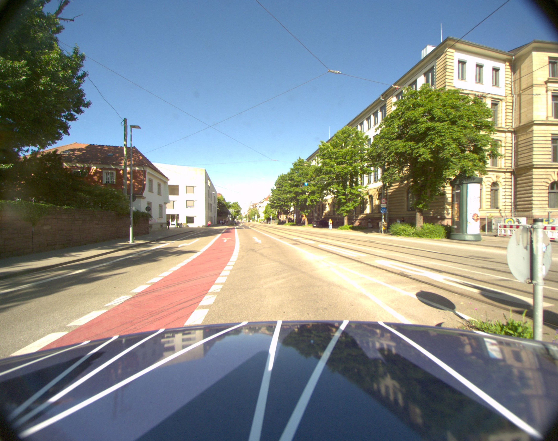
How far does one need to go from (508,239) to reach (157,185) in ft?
122

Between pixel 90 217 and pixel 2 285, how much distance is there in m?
9.10

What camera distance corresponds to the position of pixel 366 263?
7.30m

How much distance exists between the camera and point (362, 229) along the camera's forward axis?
92.3 feet

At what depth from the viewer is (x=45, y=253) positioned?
10247 millimetres

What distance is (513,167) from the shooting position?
21.9 m

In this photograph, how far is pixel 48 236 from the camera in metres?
10.4

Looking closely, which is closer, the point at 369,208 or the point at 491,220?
the point at 491,220

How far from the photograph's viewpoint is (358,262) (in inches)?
296

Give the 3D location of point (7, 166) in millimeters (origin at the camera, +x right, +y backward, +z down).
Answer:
(-14792, -10634, -3043)

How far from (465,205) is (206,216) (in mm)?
45153

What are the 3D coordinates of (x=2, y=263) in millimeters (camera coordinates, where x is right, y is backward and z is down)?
(-11543, -8142, 1685)

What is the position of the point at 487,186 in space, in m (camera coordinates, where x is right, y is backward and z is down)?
(22.53, -21.31, -3.93)

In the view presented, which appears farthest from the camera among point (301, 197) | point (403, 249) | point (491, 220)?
point (301, 197)

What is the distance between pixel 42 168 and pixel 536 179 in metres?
42.7

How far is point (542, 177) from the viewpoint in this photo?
798 inches

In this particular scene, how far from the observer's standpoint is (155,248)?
42.2 ft

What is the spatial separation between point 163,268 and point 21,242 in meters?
7.90

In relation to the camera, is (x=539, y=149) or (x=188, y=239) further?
(x=539, y=149)

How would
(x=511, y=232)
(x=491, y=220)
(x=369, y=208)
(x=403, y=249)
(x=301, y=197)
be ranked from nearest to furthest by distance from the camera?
(x=403, y=249) < (x=511, y=232) < (x=491, y=220) < (x=369, y=208) < (x=301, y=197)

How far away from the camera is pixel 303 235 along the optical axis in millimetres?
20374

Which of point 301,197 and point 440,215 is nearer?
point 440,215

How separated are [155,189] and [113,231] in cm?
1265
